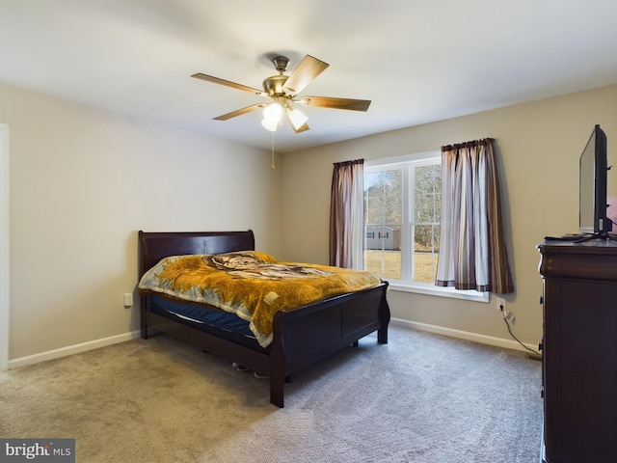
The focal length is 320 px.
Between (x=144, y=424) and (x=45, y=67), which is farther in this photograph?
(x=45, y=67)

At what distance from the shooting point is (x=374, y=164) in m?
4.32

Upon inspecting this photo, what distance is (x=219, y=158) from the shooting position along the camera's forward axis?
14.7ft

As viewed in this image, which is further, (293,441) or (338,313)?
(338,313)

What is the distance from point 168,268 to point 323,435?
236cm

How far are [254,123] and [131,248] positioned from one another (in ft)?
6.62

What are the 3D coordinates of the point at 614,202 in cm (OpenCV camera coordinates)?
(205, -20, 214)

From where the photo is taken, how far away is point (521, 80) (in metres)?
2.71

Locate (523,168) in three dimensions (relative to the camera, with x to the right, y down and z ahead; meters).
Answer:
(2.17, -0.64, 3.22)

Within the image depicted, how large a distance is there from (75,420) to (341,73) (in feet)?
10.2

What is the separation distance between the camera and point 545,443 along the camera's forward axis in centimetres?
128

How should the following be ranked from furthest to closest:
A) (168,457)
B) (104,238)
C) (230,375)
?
(104,238) → (230,375) → (168,457)

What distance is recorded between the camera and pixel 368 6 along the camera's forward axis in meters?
1.82

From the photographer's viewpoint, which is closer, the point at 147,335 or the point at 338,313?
the point at 338,313

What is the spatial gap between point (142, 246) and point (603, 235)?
3923 mm

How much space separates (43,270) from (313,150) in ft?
11.8

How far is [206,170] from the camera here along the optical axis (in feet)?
14.2

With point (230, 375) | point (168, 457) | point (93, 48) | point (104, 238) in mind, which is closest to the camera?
point (168, 457)

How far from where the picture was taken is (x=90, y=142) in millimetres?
3305

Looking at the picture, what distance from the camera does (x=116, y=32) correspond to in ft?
6.75

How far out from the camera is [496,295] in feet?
11.1

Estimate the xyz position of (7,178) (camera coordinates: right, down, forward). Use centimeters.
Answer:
(-263, -46, 279)

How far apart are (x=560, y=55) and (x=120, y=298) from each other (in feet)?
15.0
